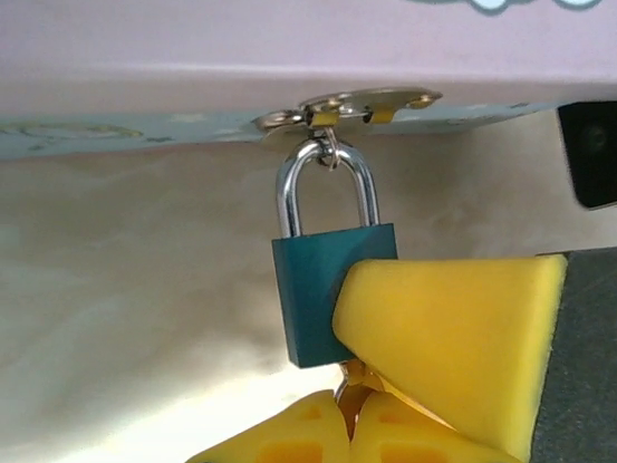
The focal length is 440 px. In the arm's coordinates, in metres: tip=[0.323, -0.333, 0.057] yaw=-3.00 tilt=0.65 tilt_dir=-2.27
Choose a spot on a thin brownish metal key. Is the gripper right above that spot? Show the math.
Thin brownish metal key: at (355, 379)
Going straight down, the gripper lands at: (286, 369)
Gap right in the picture ≈ -0.004 m
Gap up in the picture ≈ 0.011 m (measured in the arm's xy plane; from this camera angle, the point appears below the landing spot)
Picture right, in the arm's axes = (cos(yaw), sin(yaw)) = (cos(-3.00), sin(-3.00)) = (-0.990, -0.141)
Picture up, in the arm's axes = (-sin(yaw), cos(yaw)) = (0.141, -0.990)
Move = gap right × picture right + gap up × picture up = -0.004 × (-0.990, -0.141) + 0.011 × (0.141, -0.990) = (0.006, -0.010) m
New position = tip + move = (0.323, -0.333) + (0.006, -0.010) = (0.329, -0.343) m
Distance to move = √(0.006² + (-0.010)²) = 0.012 m
Lined up (within 0.02 m)? 0.012 < 0.02, so yes
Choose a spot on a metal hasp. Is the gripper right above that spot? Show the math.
Metal hasp: at (346, 104)
Going straight down, the gripper lands at: (286, 369)
Gap right in the picture ≈ -0.013 m (measured in the arm's xy plane; from this camera angle, the point appears right of the landing spot)
Gap up in the picture ≈ 0.059 m
Picture right, in the arm's axes = (cos(yaw), sin(yaw)) = (cos(-3.00), sin(-3.00)) = (-0.990, -0.141)
Picture up, in the arm's axes = (-sin(yaw), cos(yaw)) = (0.141, -0.990)
Move = gap right × picture right + gap up × picture up = -0.013 × (-0.990, -0.141) + 0.059 × (0.141, -0.990) = (0.021, -0.057) m
New position = tip + move = (0.323, -0.333) + (0.021, -0.057) = (0.344, -0.390) m
Distance to move = √(0.021² + (-0.057)²) = 0.061 m
Lined up (within 0.02 m)? 0.061 ≥ 0.02, so no
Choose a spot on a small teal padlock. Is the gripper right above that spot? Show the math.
Small teal padlock: at (317, 299)
Going straight down, the gripper lands at: (286, 369)
Gap right in the picture ≈ -0.011 m (measured in the arm's xy plane; from this camera angle, the point appears right of the landing spot)
Gap up in the picture ≈ 0.027 m
Picture right, in the arm's axes = (cos(yaw), sin(yaw)) = (cos(-3.00), sin(-3.00)) = (-0.990, -0.141)
Picture up, in the arm's axes = (-sin(yaw), cos(yaw)) = (0.141, -0.990)
Move = gap right × picture right + gap up × picture up = -0.011 × (-0.990, -0.141) + 0.027 × (0.141, -0.990) = (0.015, -0.025) m
New position = tip + move = (0.323, -0.333) + (0.015, -0.025) = (0.338, -0.358) m
Distance to move = √(0.015² + (-0.025)²) = 0.029 m
Lined up (within 0.02 m)? 0.029 ≥ 0.02, so no
